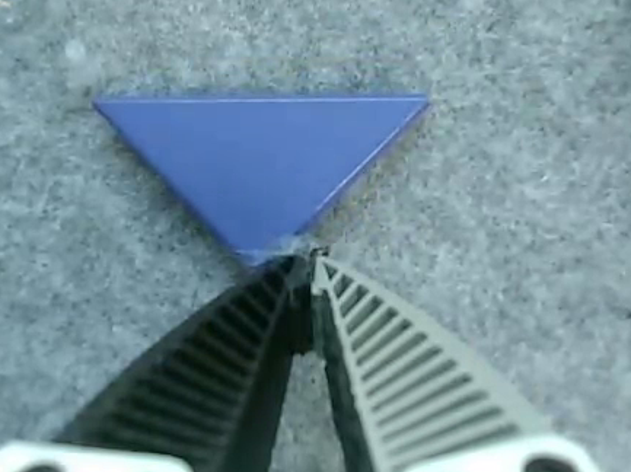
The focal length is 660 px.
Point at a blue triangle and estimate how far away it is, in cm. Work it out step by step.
Location: (261, 159)
Edge pixels: (260, 96), (262, 259)
Apparent size = sqrt((262 - 260)**2 + (259 - 96)**2) = 163 px
Physical size ~ 3.0 cm
Depth = focal length * physical size / apparent size = 660 * 3.0 / 163 = 12.1 cm
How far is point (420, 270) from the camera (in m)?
0.125
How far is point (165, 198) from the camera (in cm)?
12.8
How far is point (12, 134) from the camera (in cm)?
13.0
